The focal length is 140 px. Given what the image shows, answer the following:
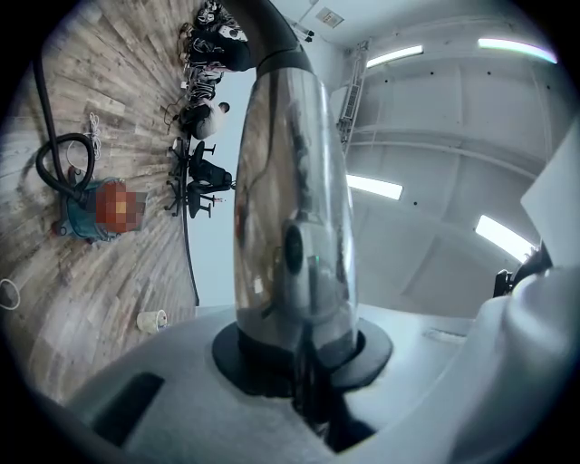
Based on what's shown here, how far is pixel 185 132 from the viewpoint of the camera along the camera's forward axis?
1.841 m

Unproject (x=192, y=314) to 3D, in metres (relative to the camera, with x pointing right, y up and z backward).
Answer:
(-2.666, -2.290, -2.780)

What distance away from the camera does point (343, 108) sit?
2.354 metres

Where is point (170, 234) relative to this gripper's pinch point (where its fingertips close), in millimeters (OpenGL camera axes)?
(-2085, -43, -1756)

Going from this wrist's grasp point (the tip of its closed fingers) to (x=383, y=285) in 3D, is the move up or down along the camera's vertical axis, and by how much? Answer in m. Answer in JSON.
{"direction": "down", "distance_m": 1.065}

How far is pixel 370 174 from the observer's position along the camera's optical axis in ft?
8.530

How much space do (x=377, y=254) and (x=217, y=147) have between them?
392.8cm

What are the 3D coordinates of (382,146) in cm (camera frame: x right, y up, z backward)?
(181.9, 167.7, -224.6)

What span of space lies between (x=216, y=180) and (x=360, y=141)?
3.074 m

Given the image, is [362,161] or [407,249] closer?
[407,249]

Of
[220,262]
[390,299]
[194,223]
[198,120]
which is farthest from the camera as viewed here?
[220,262]

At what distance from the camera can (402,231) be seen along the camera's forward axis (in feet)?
6.789

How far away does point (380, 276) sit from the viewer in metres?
2.399

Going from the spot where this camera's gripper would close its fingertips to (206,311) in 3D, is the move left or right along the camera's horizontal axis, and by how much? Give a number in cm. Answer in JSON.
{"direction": "left", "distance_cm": 252.0}

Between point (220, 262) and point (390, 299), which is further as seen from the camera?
point (220, 262)

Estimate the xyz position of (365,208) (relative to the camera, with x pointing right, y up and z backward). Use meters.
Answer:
(1.576, 0.431, -2.774)

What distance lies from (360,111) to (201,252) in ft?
16.870

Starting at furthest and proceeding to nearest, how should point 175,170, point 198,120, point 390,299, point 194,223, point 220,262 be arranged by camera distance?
point 220,262
point 194,223
point 390,299
point 175,170
point 198,120

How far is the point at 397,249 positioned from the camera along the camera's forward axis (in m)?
2.147

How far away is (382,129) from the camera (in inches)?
76.69

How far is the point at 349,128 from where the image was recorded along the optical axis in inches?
95.20

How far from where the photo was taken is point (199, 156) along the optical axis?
1785mm

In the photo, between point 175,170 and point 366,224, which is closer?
point 175,170

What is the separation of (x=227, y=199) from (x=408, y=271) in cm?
381.6

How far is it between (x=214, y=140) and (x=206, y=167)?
73.5 centimetres

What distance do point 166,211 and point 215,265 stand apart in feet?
6.572

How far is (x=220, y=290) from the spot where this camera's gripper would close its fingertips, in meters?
4.369
